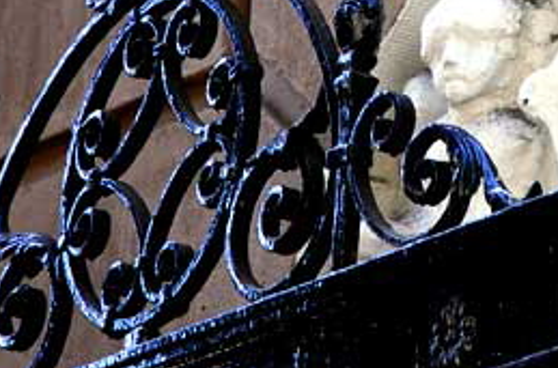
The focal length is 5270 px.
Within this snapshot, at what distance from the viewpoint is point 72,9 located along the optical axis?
9.26m

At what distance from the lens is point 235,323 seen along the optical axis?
21.0ft

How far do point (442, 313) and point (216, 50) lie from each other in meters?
2.62

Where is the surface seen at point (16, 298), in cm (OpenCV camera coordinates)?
(-35, 15, 708)

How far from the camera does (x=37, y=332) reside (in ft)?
23.0

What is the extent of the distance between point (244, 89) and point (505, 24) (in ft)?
3.95

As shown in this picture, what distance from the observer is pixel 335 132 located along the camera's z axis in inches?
254

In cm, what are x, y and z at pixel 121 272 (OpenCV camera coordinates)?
(-20, 11, 683)

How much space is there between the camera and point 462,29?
7.87 meters

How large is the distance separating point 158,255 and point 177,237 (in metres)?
1.77

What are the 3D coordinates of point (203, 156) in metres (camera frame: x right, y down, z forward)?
(-0.10, -0.04, 6.76)

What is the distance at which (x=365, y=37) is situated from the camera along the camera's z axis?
647 centimetres

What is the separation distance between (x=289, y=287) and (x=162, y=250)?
464 mm

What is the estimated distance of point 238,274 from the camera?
6536 millimetres

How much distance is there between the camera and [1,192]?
23.7ft

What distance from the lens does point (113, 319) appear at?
6798 mm

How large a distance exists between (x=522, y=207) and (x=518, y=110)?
82.8 inches

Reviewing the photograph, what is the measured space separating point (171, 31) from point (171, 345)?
0.59m
